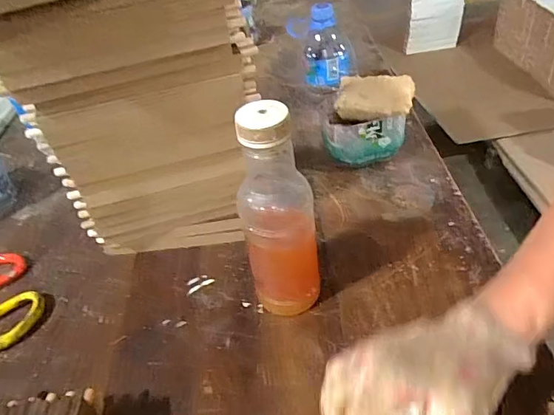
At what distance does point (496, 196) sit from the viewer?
5.447 ft

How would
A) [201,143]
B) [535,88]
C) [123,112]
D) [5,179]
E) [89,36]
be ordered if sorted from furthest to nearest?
[535,88] > [5,179] > [201,143] > [123,112] > [89,36]

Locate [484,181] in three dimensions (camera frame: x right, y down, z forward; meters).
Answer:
(0.768, -0.097, 1.693)

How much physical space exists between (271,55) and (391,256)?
521mm

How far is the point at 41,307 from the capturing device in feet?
1.542

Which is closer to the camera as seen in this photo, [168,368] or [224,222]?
[168,368]

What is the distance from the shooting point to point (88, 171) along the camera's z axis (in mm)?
426

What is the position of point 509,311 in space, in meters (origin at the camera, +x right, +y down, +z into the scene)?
(0.151, 0.067, 0.296)

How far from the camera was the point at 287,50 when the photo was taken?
2.864 ft

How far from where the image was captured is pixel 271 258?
15.19 inches

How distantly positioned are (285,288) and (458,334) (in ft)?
0.537

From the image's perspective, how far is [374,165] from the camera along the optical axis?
58.9 cm

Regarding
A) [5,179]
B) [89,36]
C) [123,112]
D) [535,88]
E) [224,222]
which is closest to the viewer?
[89,36]

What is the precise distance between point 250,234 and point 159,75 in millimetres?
153

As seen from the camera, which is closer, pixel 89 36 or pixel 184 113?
pixel 89 36

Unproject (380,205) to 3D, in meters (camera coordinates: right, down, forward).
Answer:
(0.122, -0.002, 0.542)

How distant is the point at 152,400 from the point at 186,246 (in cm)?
17.7

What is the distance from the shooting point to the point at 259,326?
43.8cm

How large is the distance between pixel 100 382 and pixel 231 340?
12.0 centimetres

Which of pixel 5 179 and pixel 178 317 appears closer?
pixel 178 317

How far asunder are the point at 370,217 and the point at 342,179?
0.076 metres

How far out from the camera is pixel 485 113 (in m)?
1.859

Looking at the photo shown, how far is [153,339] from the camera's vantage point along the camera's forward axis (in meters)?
0.440
